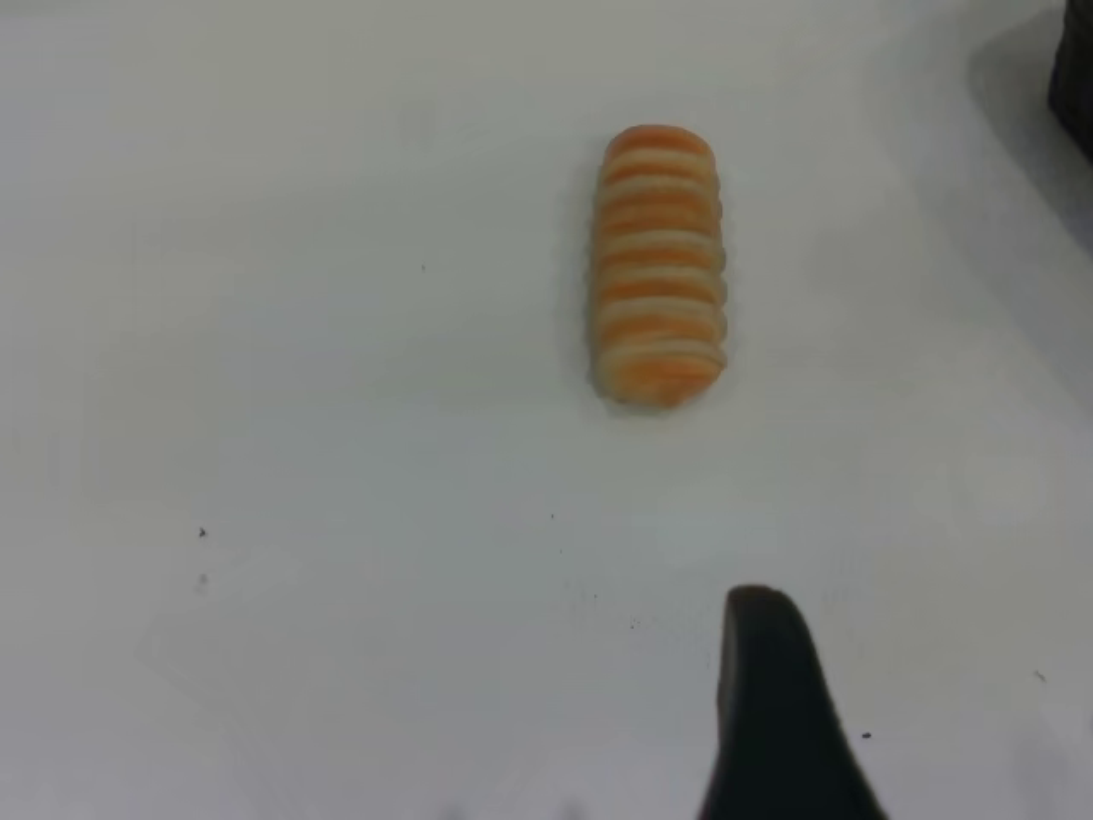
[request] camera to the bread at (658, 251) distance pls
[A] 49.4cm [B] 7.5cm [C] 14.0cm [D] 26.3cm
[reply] A
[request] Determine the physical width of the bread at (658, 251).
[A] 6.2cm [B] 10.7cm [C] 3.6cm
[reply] A
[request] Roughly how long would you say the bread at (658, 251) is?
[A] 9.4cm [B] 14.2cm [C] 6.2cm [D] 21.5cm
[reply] B
